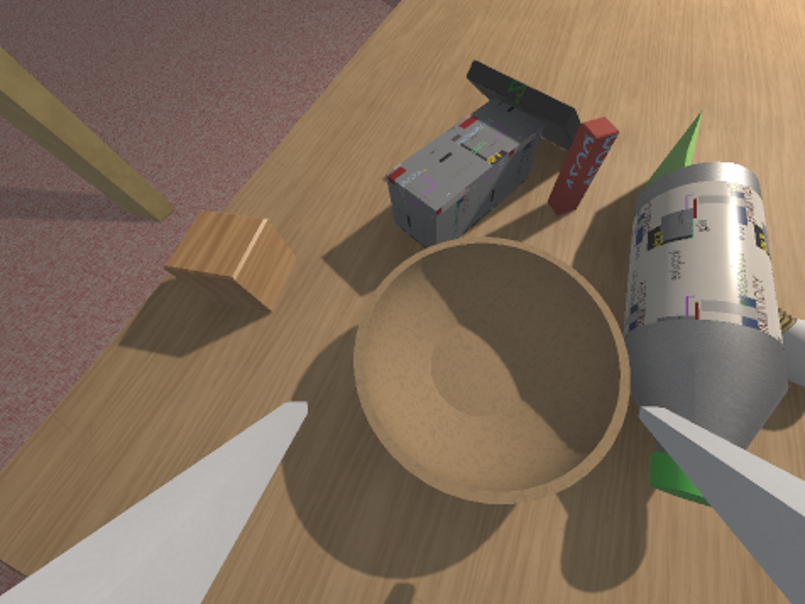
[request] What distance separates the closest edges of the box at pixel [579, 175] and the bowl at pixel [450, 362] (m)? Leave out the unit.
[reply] 0.067
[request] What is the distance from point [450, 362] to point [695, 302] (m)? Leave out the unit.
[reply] 0.119
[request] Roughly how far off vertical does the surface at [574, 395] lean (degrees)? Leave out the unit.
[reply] 46
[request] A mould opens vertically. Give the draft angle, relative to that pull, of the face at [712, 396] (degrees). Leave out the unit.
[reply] 57
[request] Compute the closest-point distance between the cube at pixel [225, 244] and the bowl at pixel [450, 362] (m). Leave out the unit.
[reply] 0.073
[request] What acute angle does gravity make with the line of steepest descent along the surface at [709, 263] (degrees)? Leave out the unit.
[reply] 67
